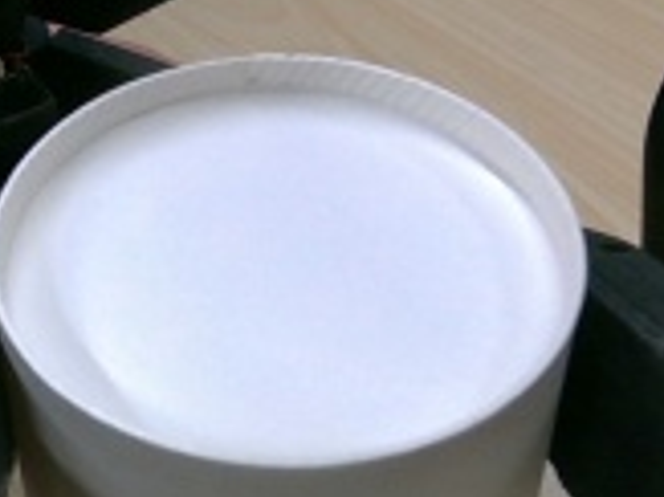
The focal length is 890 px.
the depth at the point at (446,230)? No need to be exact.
about 0.09 m
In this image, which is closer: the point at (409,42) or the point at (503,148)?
the point at (503,148)
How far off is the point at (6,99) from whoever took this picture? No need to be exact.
about 0.15 m
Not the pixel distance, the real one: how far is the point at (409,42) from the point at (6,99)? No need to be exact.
about 0.26 m
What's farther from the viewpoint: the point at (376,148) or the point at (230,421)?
the point at (376,148)
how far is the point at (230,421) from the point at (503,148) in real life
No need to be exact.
about 0.04 m
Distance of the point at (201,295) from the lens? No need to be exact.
about 0.08 m
